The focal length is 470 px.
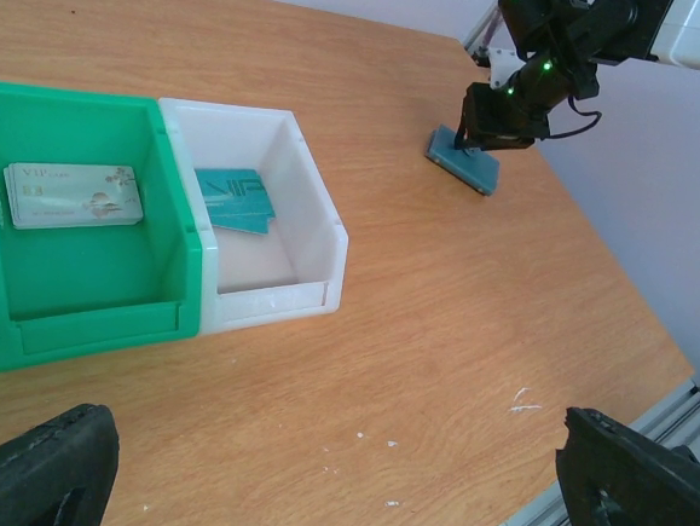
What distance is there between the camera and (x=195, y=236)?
0.306 metres

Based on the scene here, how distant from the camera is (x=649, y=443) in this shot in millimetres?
76

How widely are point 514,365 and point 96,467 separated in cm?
48.6

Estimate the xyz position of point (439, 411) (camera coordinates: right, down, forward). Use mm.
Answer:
(81, 135, 431)

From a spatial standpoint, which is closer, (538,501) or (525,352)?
(538,501)

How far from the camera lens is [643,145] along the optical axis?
2.402 feet

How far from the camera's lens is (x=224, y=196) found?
425 mm

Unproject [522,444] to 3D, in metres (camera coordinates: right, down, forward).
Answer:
(0.166, 0.175, 0.459)

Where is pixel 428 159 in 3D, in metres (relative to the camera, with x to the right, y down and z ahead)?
(0.106, -0.140, 0.644)

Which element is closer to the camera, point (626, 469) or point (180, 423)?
point (626, 469)

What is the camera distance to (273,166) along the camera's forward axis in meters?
0.443

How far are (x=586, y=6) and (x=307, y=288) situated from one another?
0.381 m

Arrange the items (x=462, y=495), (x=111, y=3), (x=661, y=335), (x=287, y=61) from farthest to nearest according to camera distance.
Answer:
(x=661, y=335) → (x=287, y=61) → (x=111, y=3) → (x=462, y=495)

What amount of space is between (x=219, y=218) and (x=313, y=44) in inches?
14.68

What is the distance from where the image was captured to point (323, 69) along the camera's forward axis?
0.640 m

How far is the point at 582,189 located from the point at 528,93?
14.51 inches

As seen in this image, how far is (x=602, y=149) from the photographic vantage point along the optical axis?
2.550 feet

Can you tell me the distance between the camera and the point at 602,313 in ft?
2.126

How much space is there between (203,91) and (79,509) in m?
0.494

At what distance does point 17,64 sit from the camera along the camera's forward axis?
40.9cm

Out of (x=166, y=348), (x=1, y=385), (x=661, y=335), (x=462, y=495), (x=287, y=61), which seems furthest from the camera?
(x=661, y=335)

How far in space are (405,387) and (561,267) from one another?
13.75 inches

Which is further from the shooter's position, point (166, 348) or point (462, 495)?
point (462, 495)
